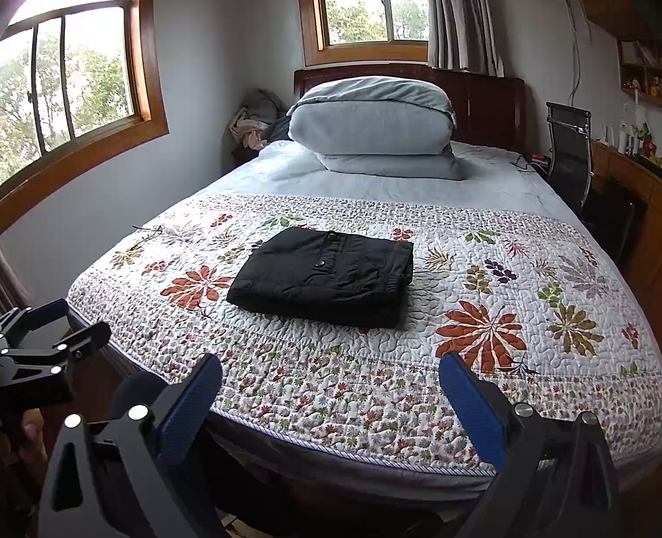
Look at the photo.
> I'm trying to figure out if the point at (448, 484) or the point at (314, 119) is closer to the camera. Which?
The point at (448, 484).
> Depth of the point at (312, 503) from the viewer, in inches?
21.5 in.
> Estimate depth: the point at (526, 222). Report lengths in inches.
27.8 in.
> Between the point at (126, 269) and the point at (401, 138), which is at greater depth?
The point at (401, 138).
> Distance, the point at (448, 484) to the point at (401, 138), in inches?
43.6 in.
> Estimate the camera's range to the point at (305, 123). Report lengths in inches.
41.1 in.
